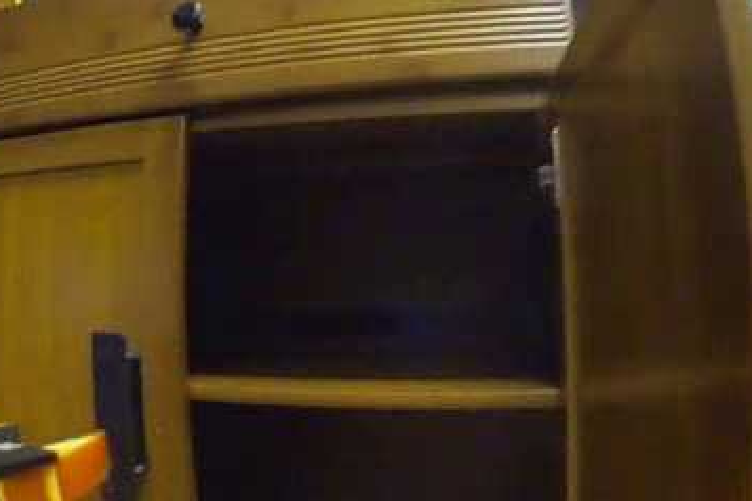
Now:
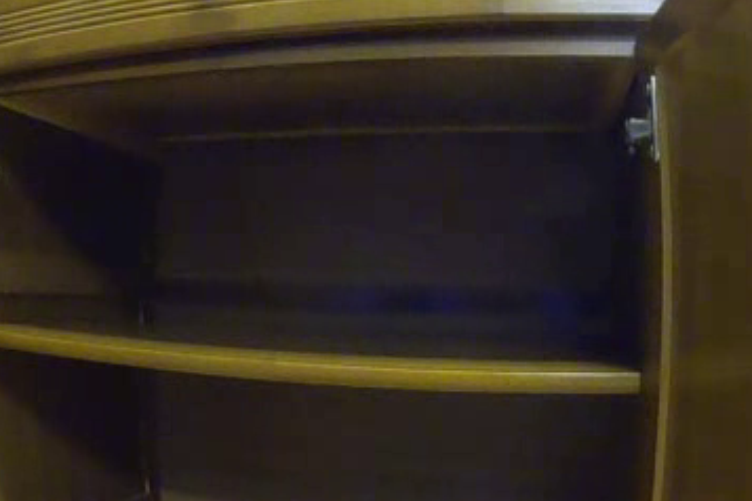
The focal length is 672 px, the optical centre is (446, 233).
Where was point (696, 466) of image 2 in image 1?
[599, 472]
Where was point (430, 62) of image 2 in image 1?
[367, 119]
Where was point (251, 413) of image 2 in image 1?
[237, 430]
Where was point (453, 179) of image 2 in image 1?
[412, 211]
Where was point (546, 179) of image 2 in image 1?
[498, 208]
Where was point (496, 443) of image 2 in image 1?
[461, 452]
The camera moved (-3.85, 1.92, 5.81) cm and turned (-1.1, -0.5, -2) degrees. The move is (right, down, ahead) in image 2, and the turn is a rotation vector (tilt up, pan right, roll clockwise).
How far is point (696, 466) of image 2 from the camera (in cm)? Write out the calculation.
In image 1: (599, 472)
Lens distortion: too large to triangulate
Depth ~ 28.0 cm
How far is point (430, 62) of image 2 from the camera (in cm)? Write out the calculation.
In image 1: (367, 119)
Lens distortion: too large to triangulate
Depth ~ 41.2 cm
